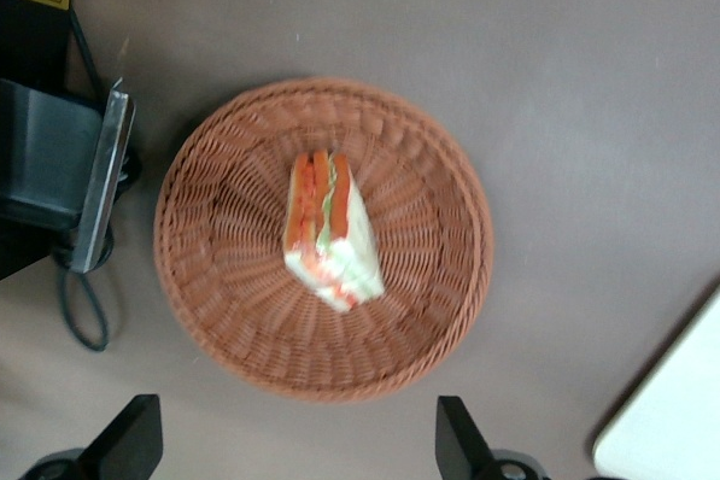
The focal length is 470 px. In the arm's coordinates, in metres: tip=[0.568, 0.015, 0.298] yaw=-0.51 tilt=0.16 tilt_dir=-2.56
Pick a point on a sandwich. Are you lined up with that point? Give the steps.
Sandwich: pixel (331, 232)
Spot straight below the gripper: (335, 257)
Error right in the picture ≈ -0.003 m
Error up in the picture ≈ 0.017 m
Picture right, in the arm's axes = (cos(yaw), sin(yaw)) = (cos(-0.51), sin(-0.51)) = (0.873, -0.488)
Picture up, in the arm's axes = (-sin(yaw), cos(yaw)) = (0.488, 0.873)
Move = error right · picture right + error up · picture up = -0.003 · (0.873, -0.488) + 0.017 · (0.488, 0.873) = (0.006, 0.016) m
Goal = tip + move = (0.568, 0.015) + (0.006, 0.016) = (0.574, 0.031) m
Length of the move = √(0.006² + 0.016²) = 0.017 m
Lined up (within 0.02 m)? 0.017 < 0.02, so yes
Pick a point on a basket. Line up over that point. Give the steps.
Basket: pixel (432, 317)
Spot straight below the gripper: (335, 257)
Error right in the picture ≈ 0.083 m
Error up in the picture ≈ -0.091 m
Picture right, in the arm's axes = (cos(yaw), sin(yaw)) = (cos(-0.51), sin(-0.51)) = (0.873, -0.488)
Picture up, in the arm's axes = (-sin(yaw), cos(yaw)) = (0.488, 0.873)
Move = error right · picture right + error up · picture up = 0.083 · (0.873, -0.488) + (-0.091) · (0.488, 0.873) = (0.028, -0.120) m
Goal = tip + move = (0.568, 0.015) + (0.028, -0.120) = (0.596, -0.105) m
Length of the move = √(0.028² + (-0.120)²) = 0.123 m
Lined up already (within 0.02 m)? 0.123 ≥ 0.02, so no
